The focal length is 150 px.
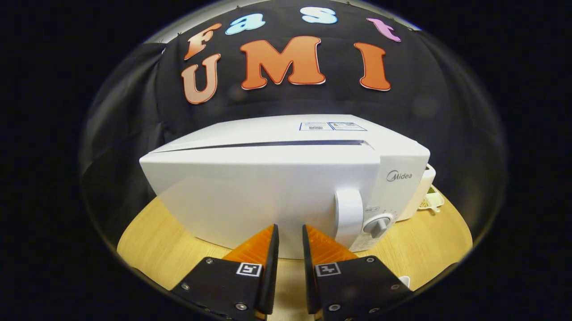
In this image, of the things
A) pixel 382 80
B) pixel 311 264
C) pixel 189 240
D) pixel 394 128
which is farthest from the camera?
pixel 394 128

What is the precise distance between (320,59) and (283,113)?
0.312 meters

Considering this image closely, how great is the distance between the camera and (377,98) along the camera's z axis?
0.459 m

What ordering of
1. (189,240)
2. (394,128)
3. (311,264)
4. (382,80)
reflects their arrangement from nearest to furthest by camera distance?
1. (311,264)
2. (189,240)
3. (382,80)
4. (394,128)

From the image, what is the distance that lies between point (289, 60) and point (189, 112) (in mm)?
619

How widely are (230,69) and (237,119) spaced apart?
0.953ft

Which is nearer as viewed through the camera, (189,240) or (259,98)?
(189,240)

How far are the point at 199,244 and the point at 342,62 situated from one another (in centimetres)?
80.2

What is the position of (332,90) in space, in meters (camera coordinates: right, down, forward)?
(0.162, -0.340, 0.481)

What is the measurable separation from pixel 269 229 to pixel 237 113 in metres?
0.623

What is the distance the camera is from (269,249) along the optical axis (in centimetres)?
9.5

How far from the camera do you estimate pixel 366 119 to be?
51.6 centimetres

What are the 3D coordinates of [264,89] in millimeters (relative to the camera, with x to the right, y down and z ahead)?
(-108, -364, 518)

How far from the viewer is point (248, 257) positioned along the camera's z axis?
0.268ft

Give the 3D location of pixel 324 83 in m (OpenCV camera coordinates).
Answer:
(0.132, -0.370, 0.469)

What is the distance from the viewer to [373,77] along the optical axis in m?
0.413

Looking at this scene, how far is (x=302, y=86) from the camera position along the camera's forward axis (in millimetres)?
492

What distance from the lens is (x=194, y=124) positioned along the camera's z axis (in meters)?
0.672

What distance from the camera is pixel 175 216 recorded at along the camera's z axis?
0.641 feet

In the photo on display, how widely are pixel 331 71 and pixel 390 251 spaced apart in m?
0.661

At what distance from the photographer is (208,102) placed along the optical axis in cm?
58.5

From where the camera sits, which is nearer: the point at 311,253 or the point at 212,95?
the point at 311,253

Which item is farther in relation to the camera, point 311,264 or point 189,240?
point 189,240
